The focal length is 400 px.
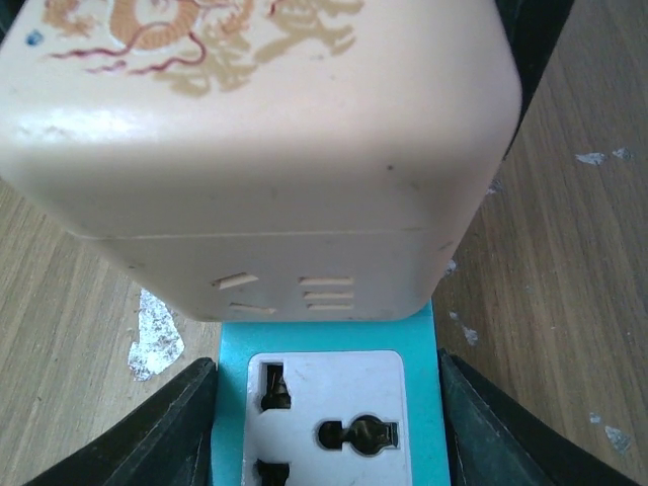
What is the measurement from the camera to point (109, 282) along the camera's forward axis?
0.456 ft

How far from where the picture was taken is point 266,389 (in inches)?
3.45

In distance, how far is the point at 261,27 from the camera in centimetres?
4.2

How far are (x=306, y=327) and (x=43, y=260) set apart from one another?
11.6 cm

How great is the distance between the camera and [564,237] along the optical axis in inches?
5.07

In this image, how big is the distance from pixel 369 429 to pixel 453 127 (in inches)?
2.60

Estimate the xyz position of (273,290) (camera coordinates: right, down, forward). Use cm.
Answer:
(-0.9, 0.8, 6.9)

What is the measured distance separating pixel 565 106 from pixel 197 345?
0.161 m

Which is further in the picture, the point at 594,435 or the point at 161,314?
the point at 161,314

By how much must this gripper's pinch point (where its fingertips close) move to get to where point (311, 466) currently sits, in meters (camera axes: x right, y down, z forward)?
(-0.003, 0.012, -0.016)

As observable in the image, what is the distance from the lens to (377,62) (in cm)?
4.0

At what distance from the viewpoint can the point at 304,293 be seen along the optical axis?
70 mm

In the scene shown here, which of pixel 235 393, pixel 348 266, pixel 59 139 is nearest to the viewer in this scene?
pixel 59 139

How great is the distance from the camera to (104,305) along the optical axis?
5.33 inches

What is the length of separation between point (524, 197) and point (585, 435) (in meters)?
0.074

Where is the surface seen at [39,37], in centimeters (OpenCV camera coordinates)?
(-3.1, -2.2, 4.3)

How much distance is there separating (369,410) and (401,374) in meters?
0.010

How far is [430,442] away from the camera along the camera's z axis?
0.230 feet

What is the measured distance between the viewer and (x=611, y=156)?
0.460ft

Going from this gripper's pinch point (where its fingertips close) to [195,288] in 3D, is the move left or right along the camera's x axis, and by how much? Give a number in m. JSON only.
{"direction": "left", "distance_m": 0.023}

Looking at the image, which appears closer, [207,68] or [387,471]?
[207,68]

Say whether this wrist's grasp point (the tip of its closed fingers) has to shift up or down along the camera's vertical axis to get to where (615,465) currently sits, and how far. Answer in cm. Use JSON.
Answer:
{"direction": "down", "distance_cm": 2.4}

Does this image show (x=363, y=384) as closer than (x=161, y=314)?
Yes

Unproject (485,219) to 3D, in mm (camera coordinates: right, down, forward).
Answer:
(55, -9, 135)

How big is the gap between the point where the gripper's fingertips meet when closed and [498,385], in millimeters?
51

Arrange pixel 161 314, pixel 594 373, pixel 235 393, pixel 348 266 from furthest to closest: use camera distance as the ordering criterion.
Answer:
pixel 161 314
pixel 594 373
pixel 235 393
pixel 348 266

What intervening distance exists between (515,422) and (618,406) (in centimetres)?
6.8
